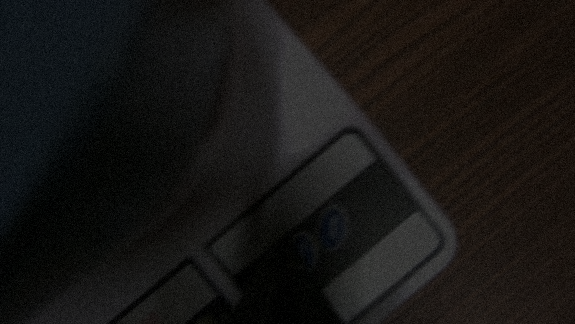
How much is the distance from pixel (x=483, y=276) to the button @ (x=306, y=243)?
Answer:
7.5 centimeters
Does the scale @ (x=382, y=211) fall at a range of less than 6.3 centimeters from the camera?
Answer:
Nope
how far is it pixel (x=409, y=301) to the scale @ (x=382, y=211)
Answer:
4.4 centimeters
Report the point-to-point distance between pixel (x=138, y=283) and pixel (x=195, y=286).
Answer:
2.0 centimeters
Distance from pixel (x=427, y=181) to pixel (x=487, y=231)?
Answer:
3.1 centimeters
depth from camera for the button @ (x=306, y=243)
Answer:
10.3 centimeters
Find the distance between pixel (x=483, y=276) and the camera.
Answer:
11.6 centimeters
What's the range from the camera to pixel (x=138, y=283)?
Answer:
10.2 centimeters
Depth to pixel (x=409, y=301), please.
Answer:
11.7 centimeters
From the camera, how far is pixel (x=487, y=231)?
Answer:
11.7 centimeters
